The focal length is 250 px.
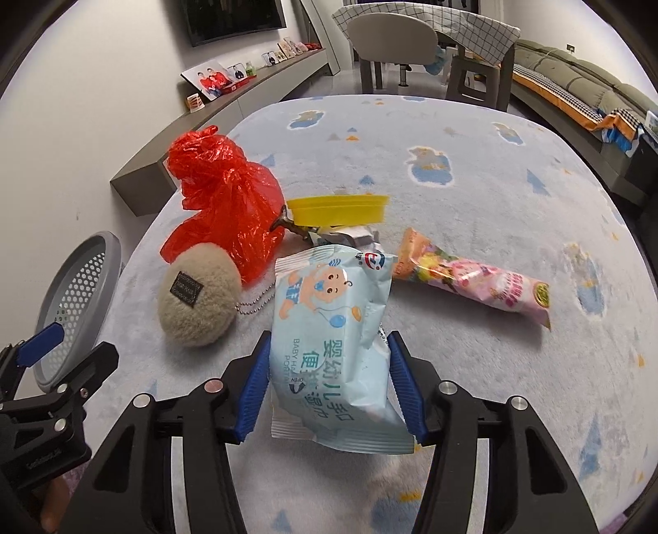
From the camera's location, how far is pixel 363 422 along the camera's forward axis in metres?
0.088

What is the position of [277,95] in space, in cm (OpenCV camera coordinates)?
(-31.6, -111.3, 119.5)

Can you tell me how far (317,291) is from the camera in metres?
0.112

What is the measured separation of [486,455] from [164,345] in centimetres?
24.8

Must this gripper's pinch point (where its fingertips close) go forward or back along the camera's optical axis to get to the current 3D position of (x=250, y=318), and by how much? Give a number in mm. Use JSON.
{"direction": "forward", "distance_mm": 48}

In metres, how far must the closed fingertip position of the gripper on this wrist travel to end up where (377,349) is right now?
0.032

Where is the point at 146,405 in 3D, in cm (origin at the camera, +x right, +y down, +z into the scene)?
(-6.0, 4.0, 5.8)

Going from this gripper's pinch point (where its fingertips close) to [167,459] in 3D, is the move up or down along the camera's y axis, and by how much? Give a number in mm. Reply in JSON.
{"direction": "down", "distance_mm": 22}

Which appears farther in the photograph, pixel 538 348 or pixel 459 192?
pixel 459 192

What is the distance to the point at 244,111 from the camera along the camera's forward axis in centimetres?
92.4

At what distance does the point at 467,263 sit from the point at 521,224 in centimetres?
10.7

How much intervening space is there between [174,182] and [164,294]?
27.32 inches

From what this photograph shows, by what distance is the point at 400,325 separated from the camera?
0.160m

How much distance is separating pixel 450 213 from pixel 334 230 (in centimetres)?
12.0

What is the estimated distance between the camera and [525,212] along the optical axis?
0.199m

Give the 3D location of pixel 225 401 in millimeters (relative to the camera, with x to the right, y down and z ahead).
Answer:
(-34, 40, 71)

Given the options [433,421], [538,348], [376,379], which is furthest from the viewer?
[538,348]

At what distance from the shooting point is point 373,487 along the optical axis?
107mm

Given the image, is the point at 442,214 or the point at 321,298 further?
the point at 442,214

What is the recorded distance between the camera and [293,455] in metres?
0.123

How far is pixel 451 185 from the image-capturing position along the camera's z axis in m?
0.230

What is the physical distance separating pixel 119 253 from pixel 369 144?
0.357 meters

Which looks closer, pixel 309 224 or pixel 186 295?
pixel 186 295

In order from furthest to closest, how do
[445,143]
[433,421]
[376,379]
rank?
[445,143] → [376,379] → [433,421]

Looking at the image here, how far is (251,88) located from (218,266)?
1.240 m

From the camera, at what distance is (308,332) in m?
0.103

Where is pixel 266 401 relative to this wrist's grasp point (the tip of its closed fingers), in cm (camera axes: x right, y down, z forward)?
(-4.1, 4.0, 1.4)
